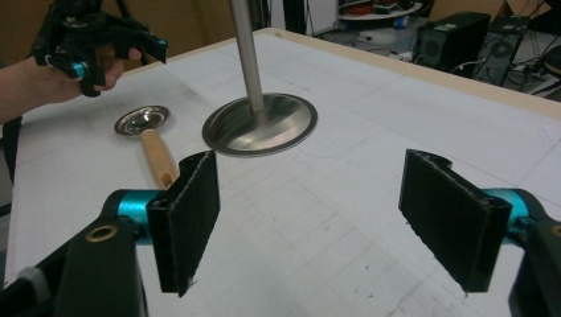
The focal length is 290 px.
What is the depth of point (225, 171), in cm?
30.2
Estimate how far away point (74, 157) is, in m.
0.36
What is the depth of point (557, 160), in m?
0.26
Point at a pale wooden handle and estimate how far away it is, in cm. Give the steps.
Location: (160, 160)
Endpoints: (148, 162), (169, 154)
Size in pixels = sqrt((169 - 148)^2 + (162 - 154)^2) = 22 px
Physical size ≈ 2.3 cm
Distance from the camera = focal length * physical size / size in pixels = 290 * 2.3 / 22 = 30.3 cm
